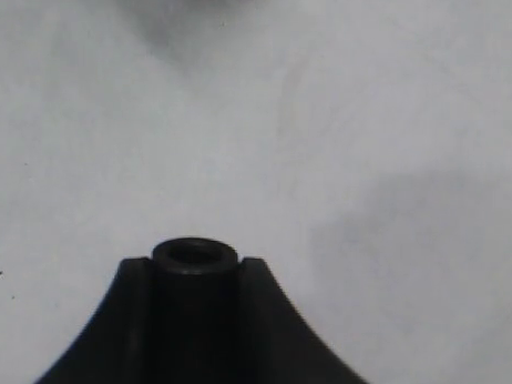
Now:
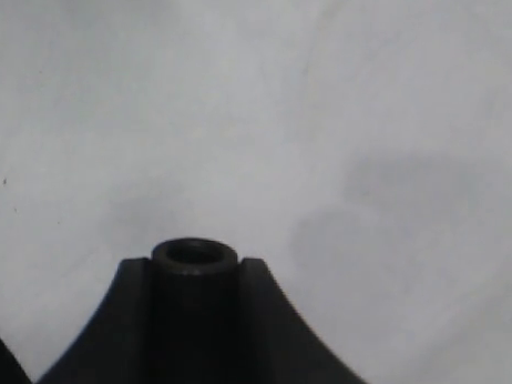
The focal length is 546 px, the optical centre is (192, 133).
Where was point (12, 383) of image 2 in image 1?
out of view
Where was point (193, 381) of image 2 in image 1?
moved
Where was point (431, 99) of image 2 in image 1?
[400, 143]
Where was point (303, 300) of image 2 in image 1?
hidden
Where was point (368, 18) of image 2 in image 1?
[329, 75]
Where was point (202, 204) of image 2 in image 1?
hidden
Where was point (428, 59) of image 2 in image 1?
[391, 106]
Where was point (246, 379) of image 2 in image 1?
on the gripper
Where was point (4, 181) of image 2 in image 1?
[5, 275]
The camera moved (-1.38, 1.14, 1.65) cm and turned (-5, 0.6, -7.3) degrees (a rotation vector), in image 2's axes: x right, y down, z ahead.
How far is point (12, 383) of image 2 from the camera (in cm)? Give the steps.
Same point in image 1: out of view, so can't triangulate
Estimated depth ≈ 27.2 cm
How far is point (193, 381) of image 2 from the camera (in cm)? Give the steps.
Same point in image 1: it moved, so can't triangulate
Estimated depth ≈ 10.5 cm
